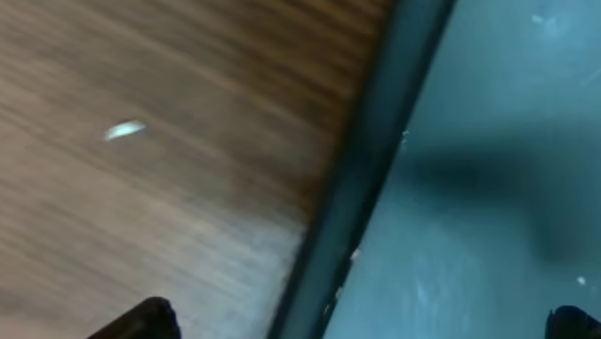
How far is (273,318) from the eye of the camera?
0.416ft

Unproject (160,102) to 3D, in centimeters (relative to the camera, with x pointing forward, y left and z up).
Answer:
(11.5, 2.7, 1.3)

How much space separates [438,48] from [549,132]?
0.085ft

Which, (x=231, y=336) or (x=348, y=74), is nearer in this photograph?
(x=348, y=74)

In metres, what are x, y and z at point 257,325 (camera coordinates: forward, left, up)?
(0.128, 0.009, -0.034)

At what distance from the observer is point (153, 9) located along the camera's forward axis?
0.109 m

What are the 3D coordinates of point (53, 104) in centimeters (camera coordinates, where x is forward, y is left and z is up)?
(12.0, 4.9, 1.3)

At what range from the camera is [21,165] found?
0.126 m

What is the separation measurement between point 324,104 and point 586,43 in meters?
0.049

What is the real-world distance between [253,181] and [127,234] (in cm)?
3.1

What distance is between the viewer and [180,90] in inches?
4.46

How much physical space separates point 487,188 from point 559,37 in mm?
31

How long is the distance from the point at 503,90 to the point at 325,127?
1.34 inches

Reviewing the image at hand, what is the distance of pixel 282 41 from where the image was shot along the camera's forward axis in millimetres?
106

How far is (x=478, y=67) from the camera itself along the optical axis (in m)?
0.100

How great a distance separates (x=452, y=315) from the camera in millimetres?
118

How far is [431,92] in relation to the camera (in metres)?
0.103

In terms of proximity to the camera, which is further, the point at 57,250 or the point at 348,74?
the point at 57,250

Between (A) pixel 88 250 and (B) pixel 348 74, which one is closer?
(B) pixel 348 74

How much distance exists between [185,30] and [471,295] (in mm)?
77

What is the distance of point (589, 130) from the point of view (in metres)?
0.099
